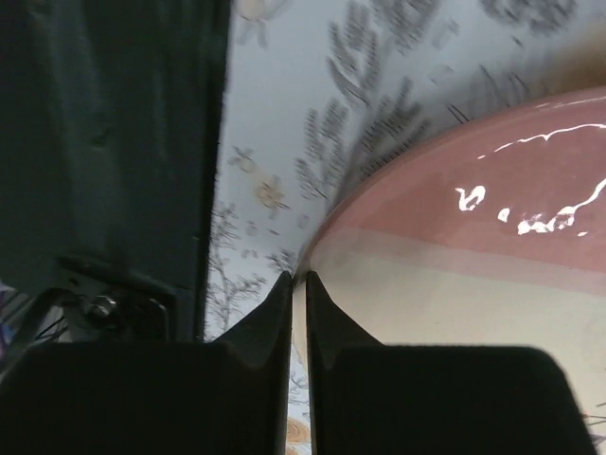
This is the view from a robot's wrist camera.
Tell me the distance from the camera to the spot at (483, 111). Answer: About 107 millimetres.
whether the spot at (584, 174) is farther from the viewer than the spot at (465, 289) Answer: No.
The spot at (183, 15) — depth? Answer: About 111 millimetres.
what is distance of the spot at (329, 224) to the camera Answer: About 140 millimetres.
